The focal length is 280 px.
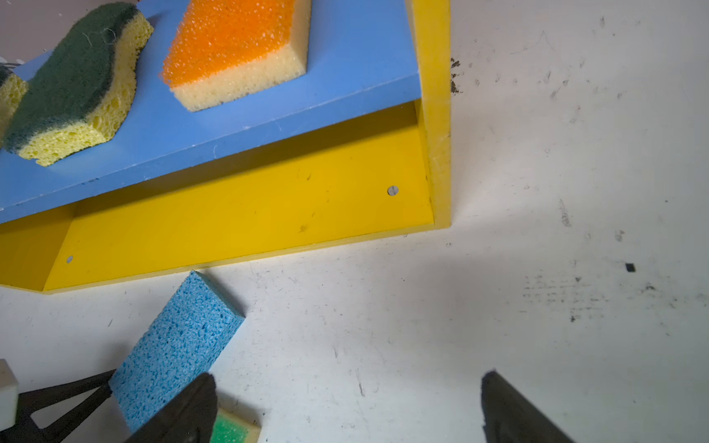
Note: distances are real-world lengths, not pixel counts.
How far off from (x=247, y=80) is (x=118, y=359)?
0.312m

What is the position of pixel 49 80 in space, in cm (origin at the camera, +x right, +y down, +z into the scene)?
(-18.7, -8.1, 16.7)

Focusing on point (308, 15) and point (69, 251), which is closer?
point (308, 15)

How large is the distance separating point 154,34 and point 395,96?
211mm

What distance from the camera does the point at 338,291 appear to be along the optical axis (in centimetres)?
23.8

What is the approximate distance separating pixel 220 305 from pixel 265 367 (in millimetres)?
67

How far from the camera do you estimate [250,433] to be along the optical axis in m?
0.203

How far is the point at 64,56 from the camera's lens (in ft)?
0.574

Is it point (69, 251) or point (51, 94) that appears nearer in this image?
point (51, 94)

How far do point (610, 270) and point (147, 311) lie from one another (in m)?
0.412

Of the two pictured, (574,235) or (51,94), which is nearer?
(51,94)

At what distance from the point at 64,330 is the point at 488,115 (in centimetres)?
51.9

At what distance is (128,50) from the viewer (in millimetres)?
192

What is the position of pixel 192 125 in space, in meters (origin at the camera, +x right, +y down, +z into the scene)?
(-0.086, -0.047, 0.146)

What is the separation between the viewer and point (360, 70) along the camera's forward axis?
0.121 m

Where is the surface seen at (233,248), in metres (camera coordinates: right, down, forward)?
(-0.122, 0.026, 0.277)

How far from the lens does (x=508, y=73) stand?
274 mm

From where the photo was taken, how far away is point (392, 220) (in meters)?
0.237

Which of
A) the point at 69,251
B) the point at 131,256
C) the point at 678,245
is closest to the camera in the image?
the point at 678,245

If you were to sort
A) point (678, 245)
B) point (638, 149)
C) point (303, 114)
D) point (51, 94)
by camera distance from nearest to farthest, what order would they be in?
point (303, 114), point (51, 94), point (678, 245), point (638, 149)

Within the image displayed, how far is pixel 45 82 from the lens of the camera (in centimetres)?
16.7

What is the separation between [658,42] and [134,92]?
41.0cm

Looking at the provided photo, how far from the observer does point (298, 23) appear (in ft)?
0.428
